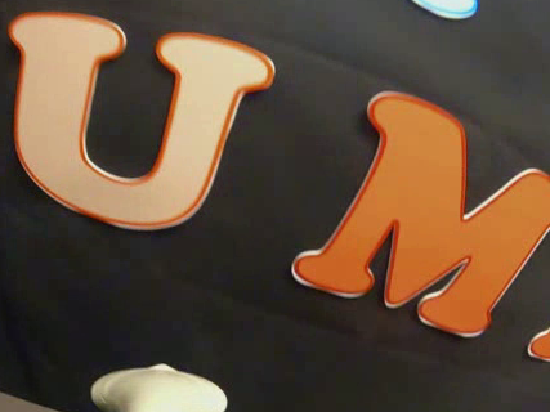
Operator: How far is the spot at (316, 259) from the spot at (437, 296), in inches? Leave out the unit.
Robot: 7.4
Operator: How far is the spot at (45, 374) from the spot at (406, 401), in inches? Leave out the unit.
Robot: 27.2
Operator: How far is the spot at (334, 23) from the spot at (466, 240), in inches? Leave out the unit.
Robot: 13.0
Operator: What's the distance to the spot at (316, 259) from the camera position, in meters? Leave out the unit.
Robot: 0.535
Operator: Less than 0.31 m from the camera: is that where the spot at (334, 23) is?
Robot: No.
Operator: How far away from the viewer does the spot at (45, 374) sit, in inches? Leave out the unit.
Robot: 26.7
